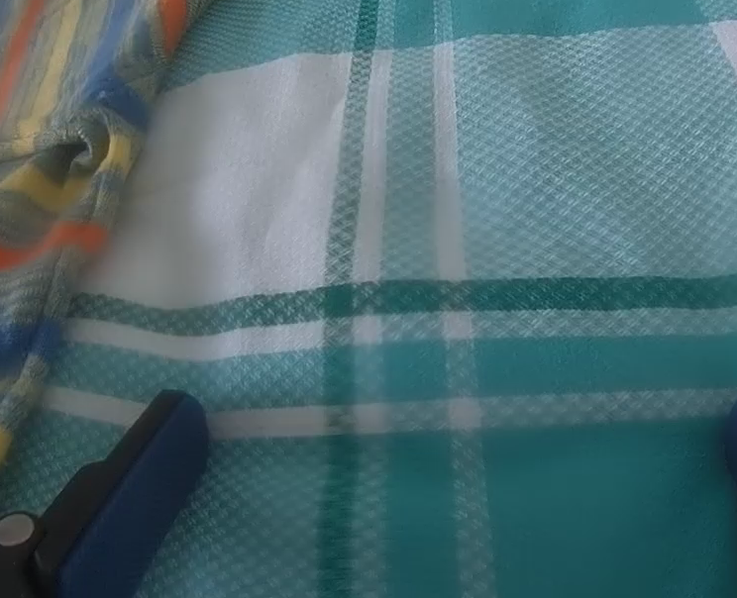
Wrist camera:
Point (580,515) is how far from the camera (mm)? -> 89
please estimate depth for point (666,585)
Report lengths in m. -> 0.082
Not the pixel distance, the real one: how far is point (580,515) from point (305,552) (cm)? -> 4.5
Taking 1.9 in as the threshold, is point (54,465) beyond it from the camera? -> Yes.
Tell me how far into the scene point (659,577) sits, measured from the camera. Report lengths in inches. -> 3.2
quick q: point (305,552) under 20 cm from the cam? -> Yes.
